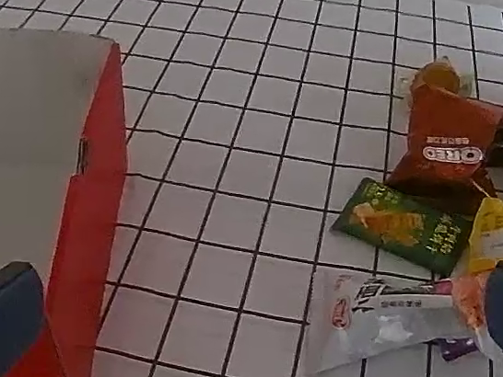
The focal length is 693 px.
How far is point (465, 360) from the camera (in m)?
0.37
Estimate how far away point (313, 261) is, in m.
0.42
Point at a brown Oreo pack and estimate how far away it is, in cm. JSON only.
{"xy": [444, 143], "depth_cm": 44.8}
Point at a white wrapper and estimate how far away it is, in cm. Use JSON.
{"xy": [378, 315], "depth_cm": 35.2}
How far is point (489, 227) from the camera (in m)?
0.41
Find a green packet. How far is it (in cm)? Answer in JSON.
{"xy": [397, 227], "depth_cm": 43.3}
